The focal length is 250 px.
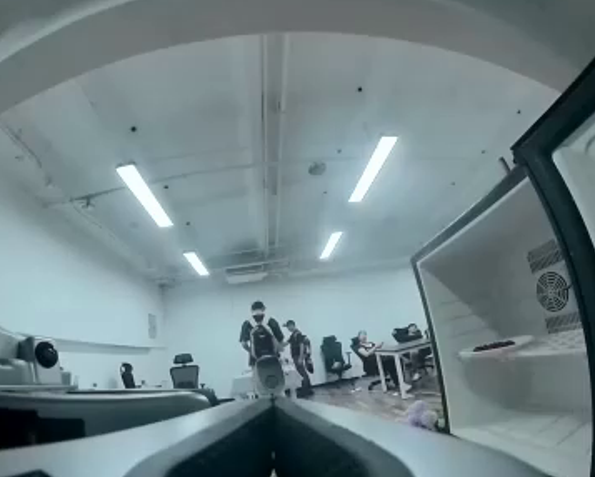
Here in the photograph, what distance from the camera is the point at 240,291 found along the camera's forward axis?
5196 millimetres

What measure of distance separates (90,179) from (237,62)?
2.255 metres

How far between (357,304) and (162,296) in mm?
4278

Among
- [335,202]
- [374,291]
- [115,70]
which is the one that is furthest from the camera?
[374,291]

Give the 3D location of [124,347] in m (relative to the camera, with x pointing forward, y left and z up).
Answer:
(3.429, 2.944, -1.783)

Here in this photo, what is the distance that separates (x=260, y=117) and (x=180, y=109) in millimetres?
840

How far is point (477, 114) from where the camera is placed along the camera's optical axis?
10.677ft

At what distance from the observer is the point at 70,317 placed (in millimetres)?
2482

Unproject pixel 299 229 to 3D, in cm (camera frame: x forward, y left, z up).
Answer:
(496.2, -3.4, 18.2)

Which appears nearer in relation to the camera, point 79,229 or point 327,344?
point 79,229

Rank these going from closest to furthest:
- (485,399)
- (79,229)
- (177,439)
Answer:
1. (177,439)
2. (485,399)
3. (79,229)

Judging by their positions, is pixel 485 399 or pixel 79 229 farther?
pixel 79 229

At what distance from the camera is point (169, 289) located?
16.911 ft

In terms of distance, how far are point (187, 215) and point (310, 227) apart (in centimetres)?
234.9

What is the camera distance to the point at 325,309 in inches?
194.36

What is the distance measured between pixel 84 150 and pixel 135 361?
3496 millimetres

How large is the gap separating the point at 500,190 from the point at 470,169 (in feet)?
17.012

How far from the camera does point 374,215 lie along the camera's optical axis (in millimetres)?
5174

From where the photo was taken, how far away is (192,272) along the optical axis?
5241 millimetres

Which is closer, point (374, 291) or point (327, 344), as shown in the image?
point (327, 344)

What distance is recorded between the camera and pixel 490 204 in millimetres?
349

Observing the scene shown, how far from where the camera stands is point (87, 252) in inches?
124.64

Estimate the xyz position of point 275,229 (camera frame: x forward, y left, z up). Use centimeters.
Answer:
(479.1, 40.9, 17.9)
